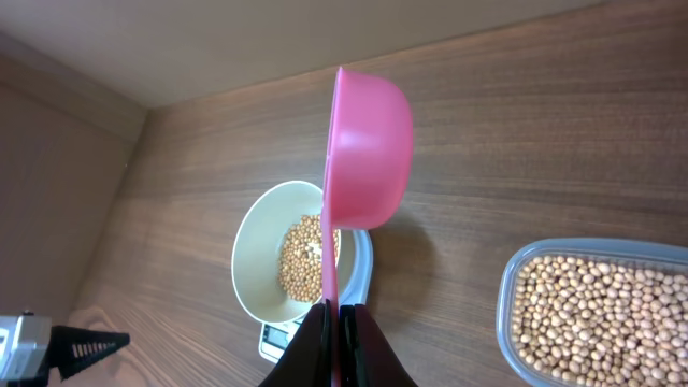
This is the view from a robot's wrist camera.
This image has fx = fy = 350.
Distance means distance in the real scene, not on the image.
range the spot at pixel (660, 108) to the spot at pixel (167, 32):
71.5 centimeters
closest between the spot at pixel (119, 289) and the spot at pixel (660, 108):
the spot at pixel (660, 108)
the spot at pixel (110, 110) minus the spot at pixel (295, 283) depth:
48.2 centimeters
